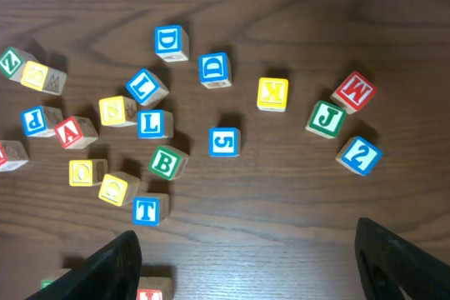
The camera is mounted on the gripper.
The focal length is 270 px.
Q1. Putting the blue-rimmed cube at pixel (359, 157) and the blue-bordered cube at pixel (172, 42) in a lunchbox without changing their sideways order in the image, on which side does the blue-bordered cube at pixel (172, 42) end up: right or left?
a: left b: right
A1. a

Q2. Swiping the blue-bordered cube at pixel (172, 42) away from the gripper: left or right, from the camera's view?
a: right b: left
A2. b

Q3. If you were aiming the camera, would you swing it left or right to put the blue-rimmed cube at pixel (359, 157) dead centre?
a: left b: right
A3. b

